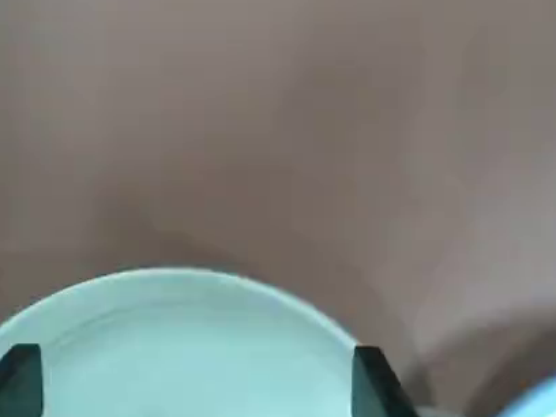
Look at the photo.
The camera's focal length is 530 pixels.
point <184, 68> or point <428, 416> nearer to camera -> point <428, 416>
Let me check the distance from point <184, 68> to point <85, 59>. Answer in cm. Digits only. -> 4.2
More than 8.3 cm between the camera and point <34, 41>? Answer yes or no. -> yes
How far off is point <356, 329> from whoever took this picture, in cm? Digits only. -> 23.8
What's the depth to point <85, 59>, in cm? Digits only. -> 21.0
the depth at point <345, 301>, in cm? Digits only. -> 23.6
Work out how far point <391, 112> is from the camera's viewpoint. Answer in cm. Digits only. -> 23.2
